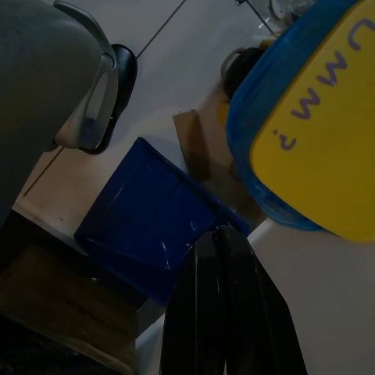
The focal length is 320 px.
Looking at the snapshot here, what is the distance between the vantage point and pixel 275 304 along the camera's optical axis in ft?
0.23

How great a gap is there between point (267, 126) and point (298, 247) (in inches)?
10.90

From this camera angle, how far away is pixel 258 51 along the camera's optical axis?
58.3cm

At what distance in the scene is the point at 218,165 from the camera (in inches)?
27.55

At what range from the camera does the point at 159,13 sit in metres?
0.56

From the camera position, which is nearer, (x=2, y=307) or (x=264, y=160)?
(x=264, y=160)

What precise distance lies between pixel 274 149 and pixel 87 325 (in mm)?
535

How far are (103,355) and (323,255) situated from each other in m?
0.46

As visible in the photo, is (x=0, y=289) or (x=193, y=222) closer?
(x=0, y=289)

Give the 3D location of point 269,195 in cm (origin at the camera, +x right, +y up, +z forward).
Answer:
(11.0, -1.0, 42.5)

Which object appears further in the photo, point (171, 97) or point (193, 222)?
point (193, 222)

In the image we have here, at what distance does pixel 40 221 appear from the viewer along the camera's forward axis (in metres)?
0.70

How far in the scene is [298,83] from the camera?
1.134 ft

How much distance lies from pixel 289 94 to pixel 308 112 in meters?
0.03

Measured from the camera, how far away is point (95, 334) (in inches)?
25.76

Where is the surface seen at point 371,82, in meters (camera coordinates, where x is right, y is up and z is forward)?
(0.207, 0.118, 0.351)

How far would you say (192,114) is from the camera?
2.124ft
